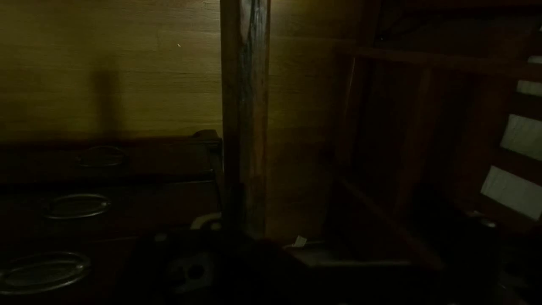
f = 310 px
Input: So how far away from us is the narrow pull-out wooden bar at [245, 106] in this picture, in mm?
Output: Roughly 186 mm from the viewpoint.
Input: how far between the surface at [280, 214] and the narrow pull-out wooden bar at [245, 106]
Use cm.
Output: Estimated: 102 cm.
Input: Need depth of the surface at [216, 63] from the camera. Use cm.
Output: Depth: 92 cm.
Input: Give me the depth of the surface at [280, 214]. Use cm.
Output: It's 118 cm away.
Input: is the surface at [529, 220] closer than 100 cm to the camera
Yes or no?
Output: Yes
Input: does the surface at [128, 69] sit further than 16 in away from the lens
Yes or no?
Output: Yes
